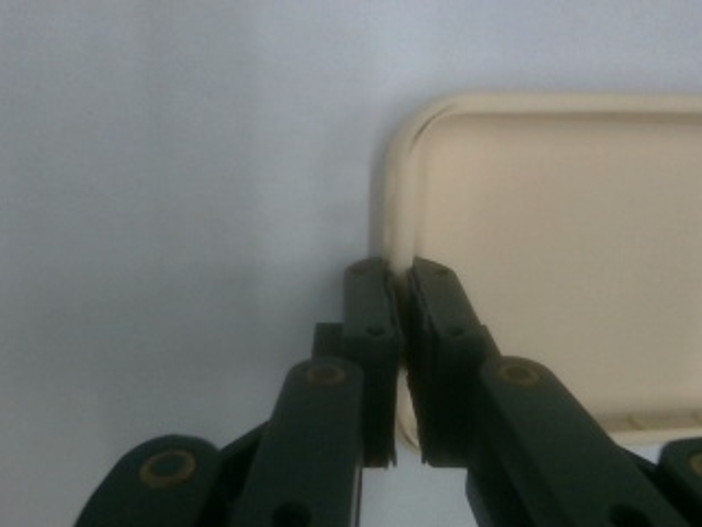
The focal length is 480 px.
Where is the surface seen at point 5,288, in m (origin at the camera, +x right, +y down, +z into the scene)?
(-0.070, 0.005, 0.096)

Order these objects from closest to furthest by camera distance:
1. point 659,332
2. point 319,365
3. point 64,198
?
1. point 319,365
2. point 64,198
3. point 659,332

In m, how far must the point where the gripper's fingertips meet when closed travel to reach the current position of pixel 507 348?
0.03

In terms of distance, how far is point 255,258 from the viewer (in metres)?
0.10

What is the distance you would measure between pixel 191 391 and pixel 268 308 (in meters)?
0.03

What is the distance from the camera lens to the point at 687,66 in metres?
0.11

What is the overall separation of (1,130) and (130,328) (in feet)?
0.15

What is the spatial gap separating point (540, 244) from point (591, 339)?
30 mm

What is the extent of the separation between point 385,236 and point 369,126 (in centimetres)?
2.4

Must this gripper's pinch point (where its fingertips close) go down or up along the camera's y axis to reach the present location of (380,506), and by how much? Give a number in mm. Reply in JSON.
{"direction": "down", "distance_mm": 54}

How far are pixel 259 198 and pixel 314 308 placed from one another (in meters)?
0.03

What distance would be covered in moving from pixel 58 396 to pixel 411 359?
0.08 metres

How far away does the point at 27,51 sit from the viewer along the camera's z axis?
0.09 meters

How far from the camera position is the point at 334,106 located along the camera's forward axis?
0.320 feet

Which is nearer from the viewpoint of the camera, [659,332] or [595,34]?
[595,34]

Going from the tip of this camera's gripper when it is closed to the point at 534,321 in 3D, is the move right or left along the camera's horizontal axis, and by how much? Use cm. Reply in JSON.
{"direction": "right", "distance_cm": 3.6}

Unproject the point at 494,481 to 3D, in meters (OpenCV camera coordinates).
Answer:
(0.020, 0.030, 0.065)

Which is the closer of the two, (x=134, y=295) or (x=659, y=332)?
(x=134, y=295)

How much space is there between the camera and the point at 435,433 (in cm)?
7.5

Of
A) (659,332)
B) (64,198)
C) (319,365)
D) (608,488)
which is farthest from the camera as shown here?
(659,332)

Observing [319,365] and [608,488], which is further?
[319,365]

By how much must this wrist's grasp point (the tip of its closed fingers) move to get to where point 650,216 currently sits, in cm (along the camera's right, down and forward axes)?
(6.3, -2.0, 0.2)

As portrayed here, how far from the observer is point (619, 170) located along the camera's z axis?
4.32 inches

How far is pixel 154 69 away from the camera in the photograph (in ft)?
0.30

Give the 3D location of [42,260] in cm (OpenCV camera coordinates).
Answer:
(-6.2, -0.1, 9.6)

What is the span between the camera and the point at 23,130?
0.09m

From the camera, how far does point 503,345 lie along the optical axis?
0.382 feet
